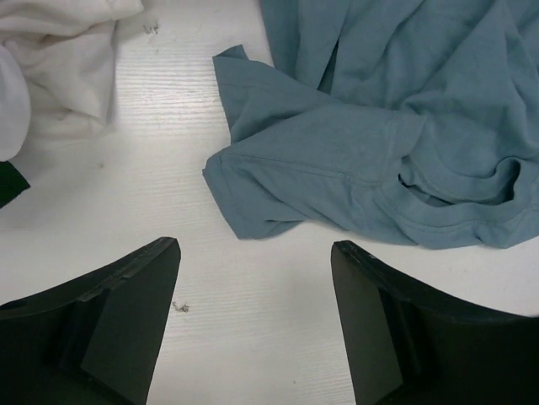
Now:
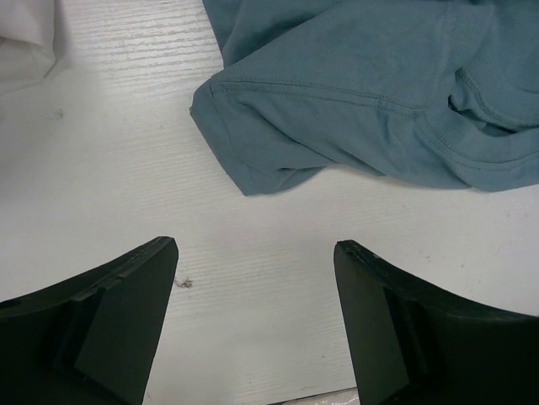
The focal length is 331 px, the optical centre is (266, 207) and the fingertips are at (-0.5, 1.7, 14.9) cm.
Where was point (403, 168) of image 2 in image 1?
[362, 226]
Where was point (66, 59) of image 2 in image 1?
[112, 125]
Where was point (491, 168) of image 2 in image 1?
[433, 230]
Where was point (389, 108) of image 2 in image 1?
[352, 180]
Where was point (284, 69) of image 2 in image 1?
[274, 149]
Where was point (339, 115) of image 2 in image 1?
[314, 183]
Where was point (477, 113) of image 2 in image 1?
[422, 188]
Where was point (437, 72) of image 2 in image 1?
[387, 158]
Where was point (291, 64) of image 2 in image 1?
[280, 146]
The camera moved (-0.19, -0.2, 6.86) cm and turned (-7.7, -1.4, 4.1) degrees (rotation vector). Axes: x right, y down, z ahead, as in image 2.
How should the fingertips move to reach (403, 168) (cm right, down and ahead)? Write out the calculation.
In image 1: (362, 226)
Lens distortion: small
Without the rotation = (362, 226) rotated by (7.7, 1.4, -4.1) degrees = (371, 174)
Shift in x = 371 - 403 = -32 px
Pixels from centre = 371 - 266 = 105 px
Depth = (focal length * move right - pixels from centre * move ahead) / shift = (331 * (-0.19) - 105 * 6.86) / (-32) = (-62.89 - 720.3) / (-32) = -783.19 / (-32) = 24.5 cm
Right of the camera ≈ 10.3 cm
Down from the camera ≈ -2.9 cm
Offset = (right, down, depth) - fingertips = (10.3, -2.9, 24.5) - (-0.5, 1.7, 14.9) = (10.8, -4.6, 9.6) cm
Would closing now pinch that exact spot? no
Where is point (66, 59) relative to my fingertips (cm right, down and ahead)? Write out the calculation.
In image 1: (112, 125)
Lens distortion: small
Without the rotation = (112, 125) rotated by (7.7, 1.4, -4.1) degrees = (108, 89)
Shift in x = 108 - 66 = 42 px
Pixels from centre = 108 - 266 = -158 px
Depth = (focal length * move right - pixels from centre * move ahead) / shift = (331 * (-0.19) - (-158) * 6.86) / 42 = (-62.89 - (-1083.88)) / 42 = 1020.99 / 42 = 24.3 cm
Right of the camera ≈ -14.9 cm
Down from the camera ≈ -11.0 cm
Offset = (right, down, depth) - fingertips = (-14.9, -11.0, 24.3) - (-0.5, 1.7, 14.9) = (-14.4, -12.7, 9.4) cm
Would closing now pinch that exact spot? no
